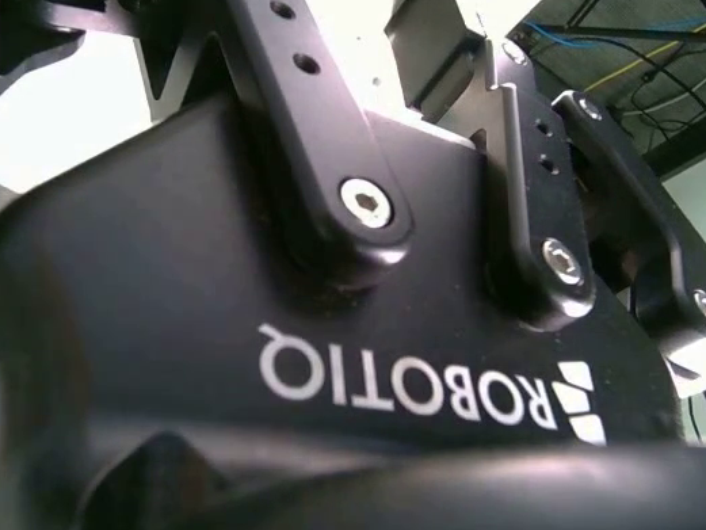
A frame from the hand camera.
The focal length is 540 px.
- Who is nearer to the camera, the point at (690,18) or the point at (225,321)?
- The point at (225,321)
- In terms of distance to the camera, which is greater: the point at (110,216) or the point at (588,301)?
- The point at (588,301)
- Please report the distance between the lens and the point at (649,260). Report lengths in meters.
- About 0.121 m
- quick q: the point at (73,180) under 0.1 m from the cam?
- Yes
